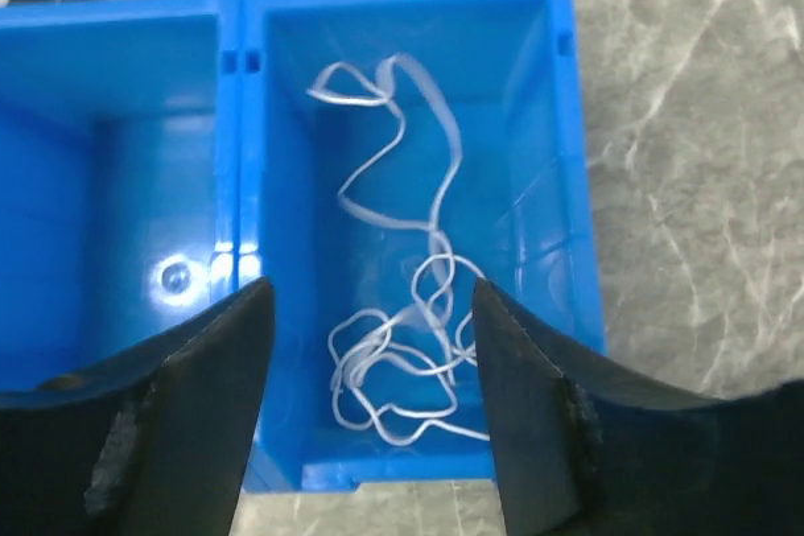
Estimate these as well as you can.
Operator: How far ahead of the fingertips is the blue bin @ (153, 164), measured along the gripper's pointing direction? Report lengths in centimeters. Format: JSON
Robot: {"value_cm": 16.9}
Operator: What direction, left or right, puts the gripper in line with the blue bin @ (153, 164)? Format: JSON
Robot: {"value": "left"}
